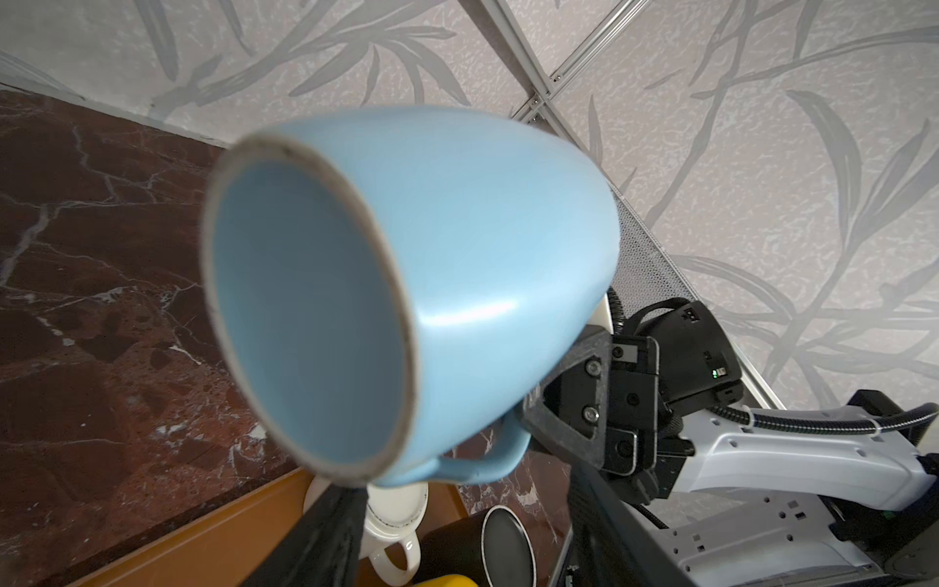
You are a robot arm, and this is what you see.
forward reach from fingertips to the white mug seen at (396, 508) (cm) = 10.9
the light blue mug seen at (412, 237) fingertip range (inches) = 2.9
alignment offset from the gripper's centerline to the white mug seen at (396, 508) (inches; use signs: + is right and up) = (-2.3, -7.3)
